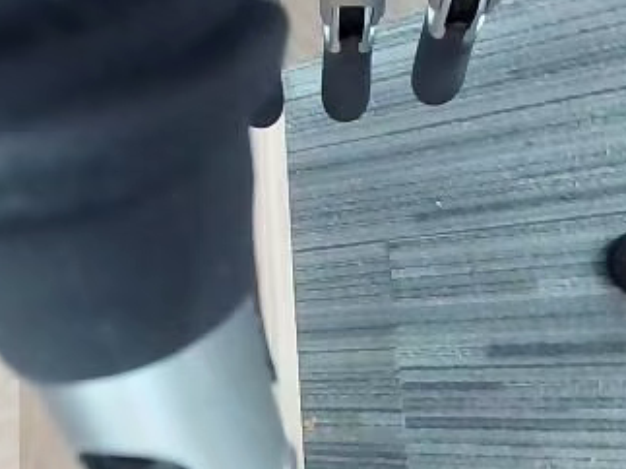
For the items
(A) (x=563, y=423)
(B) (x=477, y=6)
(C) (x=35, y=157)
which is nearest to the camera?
(C) (x=35, y=157)

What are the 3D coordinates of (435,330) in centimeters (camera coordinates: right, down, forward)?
(12.4, 9.9, 60.8)

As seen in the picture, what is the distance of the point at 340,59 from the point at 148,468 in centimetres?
14.1

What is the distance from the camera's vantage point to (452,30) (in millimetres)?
152

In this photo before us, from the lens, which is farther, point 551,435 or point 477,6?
point 551,435

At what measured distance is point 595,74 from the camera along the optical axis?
579 mm

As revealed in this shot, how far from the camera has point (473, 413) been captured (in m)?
0.586

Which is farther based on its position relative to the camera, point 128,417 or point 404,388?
point 404,388

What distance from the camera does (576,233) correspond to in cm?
56.9

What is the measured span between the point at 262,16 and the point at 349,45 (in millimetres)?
118

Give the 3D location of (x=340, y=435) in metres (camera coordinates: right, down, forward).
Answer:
(0.028, 0.218, 0.633)

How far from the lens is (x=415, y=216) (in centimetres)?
62.8

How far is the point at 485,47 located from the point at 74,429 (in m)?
0.633

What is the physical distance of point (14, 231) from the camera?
0.047 metres

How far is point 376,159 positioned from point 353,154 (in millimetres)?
28

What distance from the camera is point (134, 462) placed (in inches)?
2.36

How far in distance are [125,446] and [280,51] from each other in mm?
44

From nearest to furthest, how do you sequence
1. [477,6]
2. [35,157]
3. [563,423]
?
1. [35,157]
2. [477,6]
3. [563,423]

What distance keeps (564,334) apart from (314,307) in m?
0.253

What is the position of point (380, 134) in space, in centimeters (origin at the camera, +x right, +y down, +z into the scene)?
(7.3, -11.0, 65.1)

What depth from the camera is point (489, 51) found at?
24.35 inches

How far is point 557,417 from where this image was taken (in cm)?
55.9
